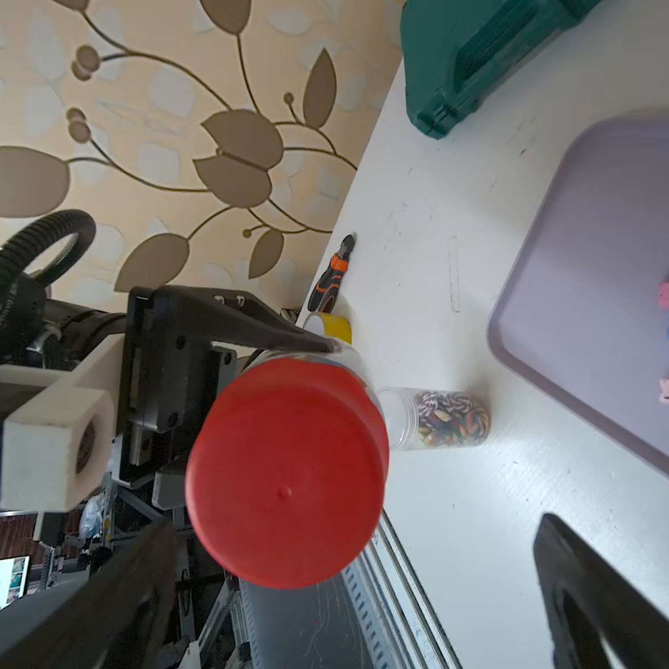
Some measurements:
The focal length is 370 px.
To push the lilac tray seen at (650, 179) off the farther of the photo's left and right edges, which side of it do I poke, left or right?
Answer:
Right
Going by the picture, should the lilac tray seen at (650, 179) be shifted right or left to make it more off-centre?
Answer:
Right
